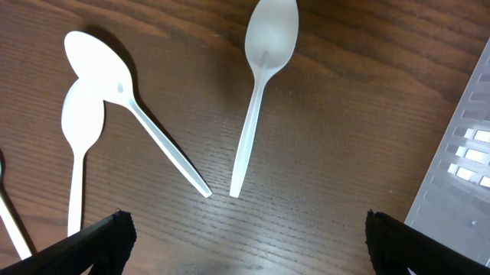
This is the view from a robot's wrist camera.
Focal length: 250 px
<question>Starting from the centre of the picture, which direction leads toward the white spoon at (82,114), left or right? Format: JSON</question>
<answer>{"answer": "left"}</answer>
<question>Seen from the wrist camera, if a straight sideways move brings the gripper against the white spoon at (82,114), which side of the white spoon at (82,114), right or left, gets touched? Format: JSON</question>
<answer>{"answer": "right"}</answer>
